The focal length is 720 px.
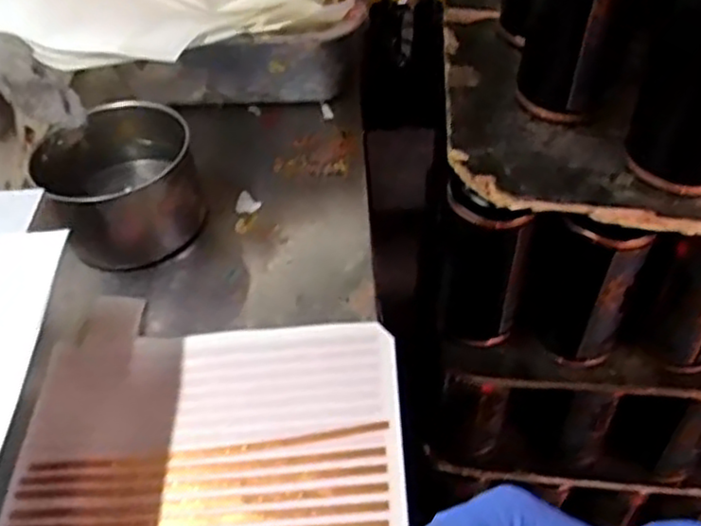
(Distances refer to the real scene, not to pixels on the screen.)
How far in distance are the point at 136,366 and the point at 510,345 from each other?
0.34 m

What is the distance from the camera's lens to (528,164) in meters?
0.55

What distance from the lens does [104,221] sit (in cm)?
62.0

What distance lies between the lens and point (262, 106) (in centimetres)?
81.5

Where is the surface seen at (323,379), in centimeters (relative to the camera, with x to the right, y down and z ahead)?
(-2.1, 8.8, 54.3)

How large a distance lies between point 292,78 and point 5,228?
0.37 meters

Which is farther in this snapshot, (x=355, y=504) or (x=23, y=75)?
(x=23, y=75)

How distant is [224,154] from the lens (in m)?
0.75

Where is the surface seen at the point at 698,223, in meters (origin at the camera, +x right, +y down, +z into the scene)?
(0.245, -0.028, 0.501)

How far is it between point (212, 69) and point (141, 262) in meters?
0.25

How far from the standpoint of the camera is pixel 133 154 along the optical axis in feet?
2.31

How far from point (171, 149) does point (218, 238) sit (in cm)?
9.7

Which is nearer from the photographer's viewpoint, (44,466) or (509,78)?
(44,466)

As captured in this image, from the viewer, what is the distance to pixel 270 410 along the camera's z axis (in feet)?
1.75

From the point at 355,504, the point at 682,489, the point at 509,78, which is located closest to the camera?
the point at 355,504

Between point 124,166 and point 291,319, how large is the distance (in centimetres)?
25.2

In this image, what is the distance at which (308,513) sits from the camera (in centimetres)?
47.3

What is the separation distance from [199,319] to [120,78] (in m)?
0.34

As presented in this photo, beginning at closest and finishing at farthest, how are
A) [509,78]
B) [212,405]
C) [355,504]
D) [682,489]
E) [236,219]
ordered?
[355,504], [212,405], [509,78], [236,219], [682,489]

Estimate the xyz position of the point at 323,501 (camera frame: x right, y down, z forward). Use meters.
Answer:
(-0.018, 0.159, 0.477)

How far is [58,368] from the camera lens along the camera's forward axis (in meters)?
0.56

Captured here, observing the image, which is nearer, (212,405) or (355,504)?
(355,504)

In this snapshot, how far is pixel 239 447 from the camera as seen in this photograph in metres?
0.52
